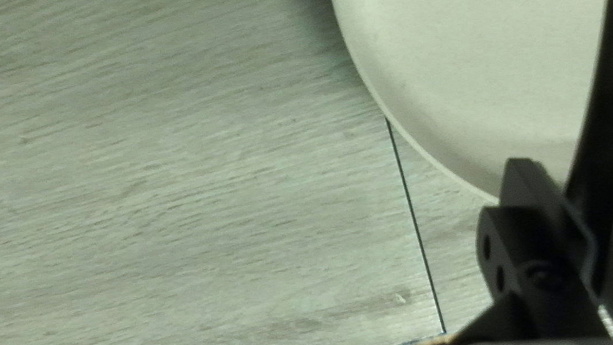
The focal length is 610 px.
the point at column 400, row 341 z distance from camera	30.0 cm.
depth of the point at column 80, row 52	28.4 cm.
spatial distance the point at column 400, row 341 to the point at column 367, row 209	7.0 cm.
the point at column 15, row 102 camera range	29.0 cm.
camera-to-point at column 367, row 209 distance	28.9 cm.
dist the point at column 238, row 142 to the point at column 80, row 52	8.2 cm.
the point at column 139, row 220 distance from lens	29.7 cm.
